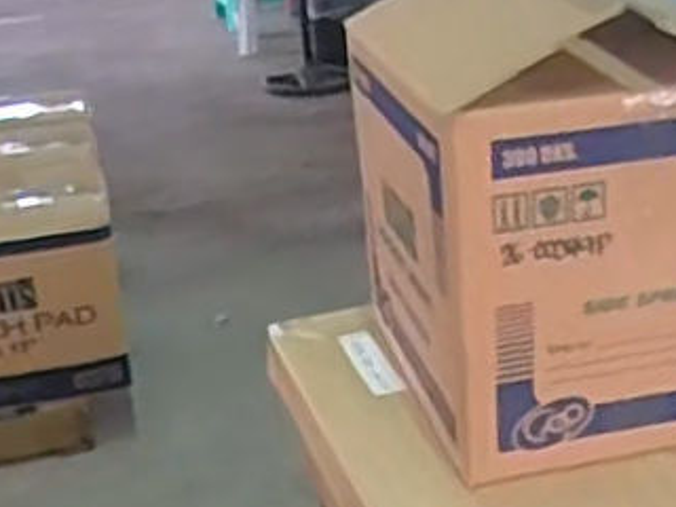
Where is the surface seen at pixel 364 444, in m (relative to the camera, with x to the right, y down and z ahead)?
(0.023, 0.167, 1.032)

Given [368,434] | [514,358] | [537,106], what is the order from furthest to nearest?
[368,434]
[514,358]
[537,106]

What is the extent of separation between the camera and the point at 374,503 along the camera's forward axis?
946 mm

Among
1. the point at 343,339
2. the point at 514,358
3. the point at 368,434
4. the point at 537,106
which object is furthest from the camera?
the point at 343,339

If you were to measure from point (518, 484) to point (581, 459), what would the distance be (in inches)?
2.41

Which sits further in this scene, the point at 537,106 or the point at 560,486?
the point at 560,486

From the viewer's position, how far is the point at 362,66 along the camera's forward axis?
106.5cm

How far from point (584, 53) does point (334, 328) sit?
439 mm

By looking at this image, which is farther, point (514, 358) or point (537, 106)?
point (514, 358)

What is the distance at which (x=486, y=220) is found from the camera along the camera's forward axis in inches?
33.45

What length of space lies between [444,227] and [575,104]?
13.2 centimetres

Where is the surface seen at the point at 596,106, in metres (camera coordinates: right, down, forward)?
(0.185, -0.105, 0.832)

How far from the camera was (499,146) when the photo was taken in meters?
0.831

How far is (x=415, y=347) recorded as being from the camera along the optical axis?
1.059m

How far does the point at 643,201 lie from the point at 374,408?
342mm

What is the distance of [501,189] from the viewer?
0.844 metres

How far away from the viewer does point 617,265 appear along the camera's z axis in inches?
34.94

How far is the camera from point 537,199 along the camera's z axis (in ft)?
2.810

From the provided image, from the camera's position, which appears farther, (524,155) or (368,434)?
(368,434)

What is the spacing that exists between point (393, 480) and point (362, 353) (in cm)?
22.9

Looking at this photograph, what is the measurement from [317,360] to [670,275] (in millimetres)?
398

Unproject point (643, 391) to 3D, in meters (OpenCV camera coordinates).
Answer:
(0.249, 0.113, 0.946)

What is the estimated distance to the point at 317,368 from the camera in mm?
1162
